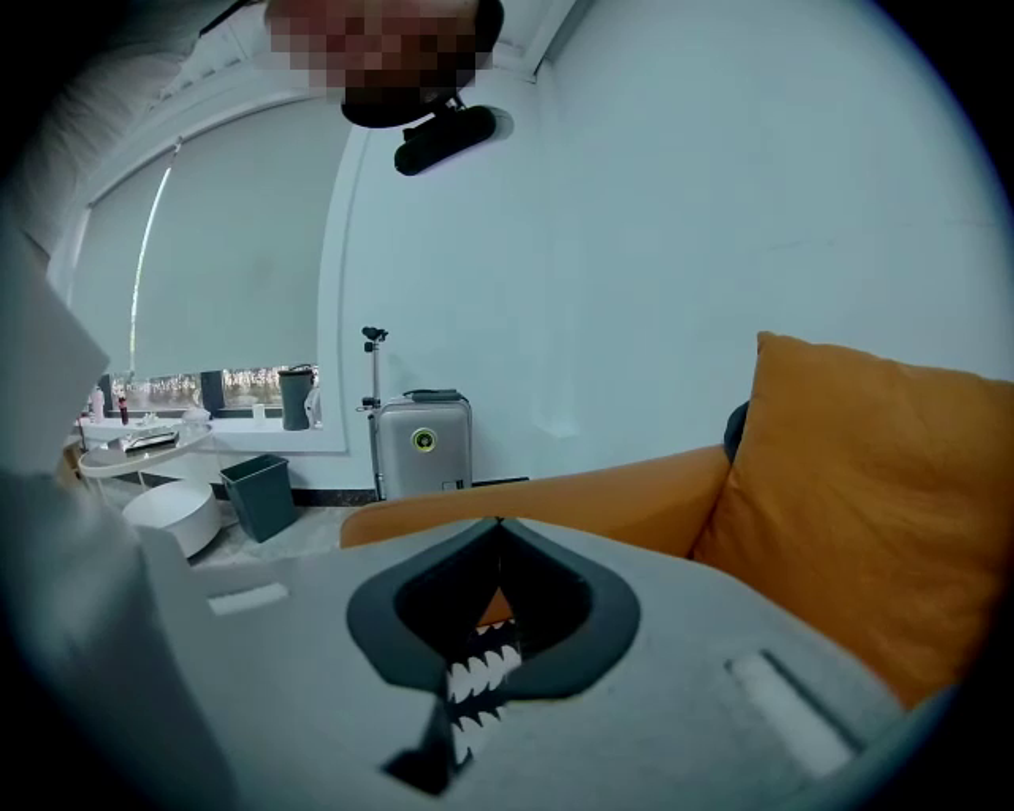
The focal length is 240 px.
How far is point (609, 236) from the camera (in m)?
0.680
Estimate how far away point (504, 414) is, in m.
1.093
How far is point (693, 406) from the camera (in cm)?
48.9
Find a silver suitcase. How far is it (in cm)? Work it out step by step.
Pixel: (423, 430)
Edges: (376, 447), (470, 440)
Span in the image = √((470 − 376)² + (447 − 440)²) = 94 px
Actual span ≈ 31.0 cm
Distance from the camera = focal length × actual span / span in the image = 240 × 31.0 / 94 = 79.1 cm
